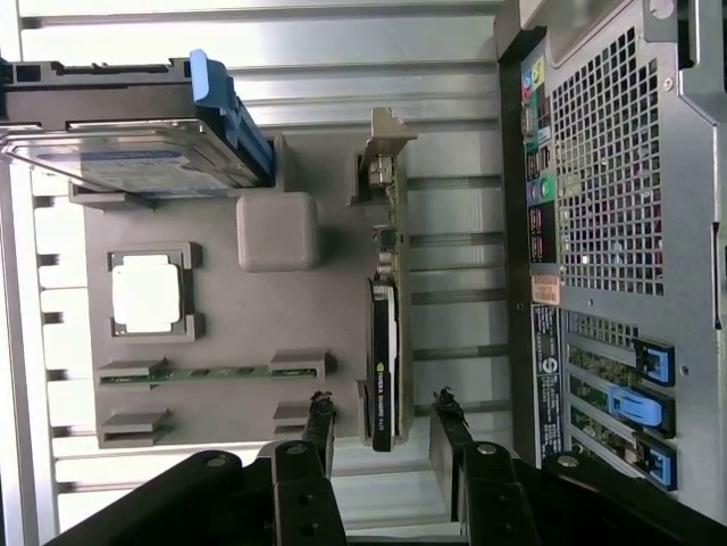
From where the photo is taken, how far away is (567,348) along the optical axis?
0.291 meters

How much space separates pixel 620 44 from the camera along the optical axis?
0.191m

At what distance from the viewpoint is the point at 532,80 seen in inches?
10.92

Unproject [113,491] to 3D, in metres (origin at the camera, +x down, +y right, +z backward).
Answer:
(0.151, -0.177, -0.313)

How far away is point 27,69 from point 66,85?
0.046ft

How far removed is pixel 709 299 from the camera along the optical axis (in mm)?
151

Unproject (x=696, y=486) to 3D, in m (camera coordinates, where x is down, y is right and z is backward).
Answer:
(0.076, 0.122, -0.162)

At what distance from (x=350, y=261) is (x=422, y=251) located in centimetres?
5.1

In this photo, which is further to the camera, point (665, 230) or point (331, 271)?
point (331, 271)

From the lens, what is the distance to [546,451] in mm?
302

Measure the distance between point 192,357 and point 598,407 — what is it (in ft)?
0.833

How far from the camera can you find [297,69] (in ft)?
1.004

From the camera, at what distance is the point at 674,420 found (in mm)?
170

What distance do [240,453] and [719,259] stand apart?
293mm

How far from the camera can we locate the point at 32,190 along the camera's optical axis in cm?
30.3

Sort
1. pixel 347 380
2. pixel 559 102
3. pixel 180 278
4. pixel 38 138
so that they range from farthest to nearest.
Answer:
1. pixel 347 380
2. pixel 180 278
3. pixel 559 102
4. pixel 38 138

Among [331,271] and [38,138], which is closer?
[38,138]

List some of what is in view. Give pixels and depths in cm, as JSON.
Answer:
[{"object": "gpu", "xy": [385, 330], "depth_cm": 23.1}, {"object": "grey holder tray", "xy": [251, 398], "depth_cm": 30.5}]
